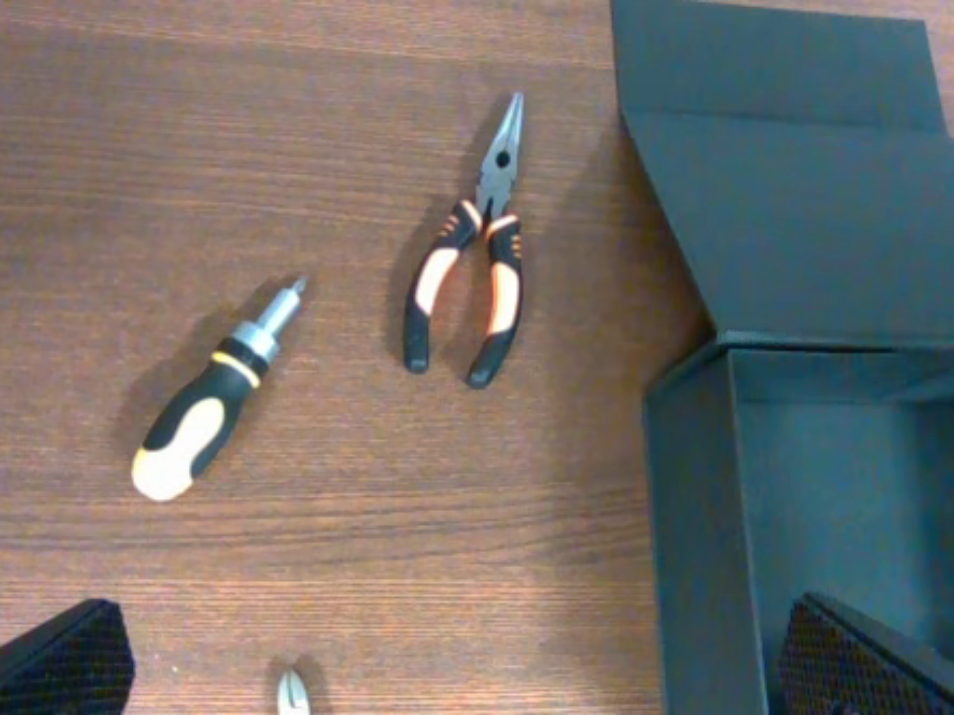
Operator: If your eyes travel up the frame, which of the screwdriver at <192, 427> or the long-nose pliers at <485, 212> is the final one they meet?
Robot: the long-nose pliers
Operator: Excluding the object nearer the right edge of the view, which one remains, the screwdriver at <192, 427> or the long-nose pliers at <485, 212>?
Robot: the screwdriver
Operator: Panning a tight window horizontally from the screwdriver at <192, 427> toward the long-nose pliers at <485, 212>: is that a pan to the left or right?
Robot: right
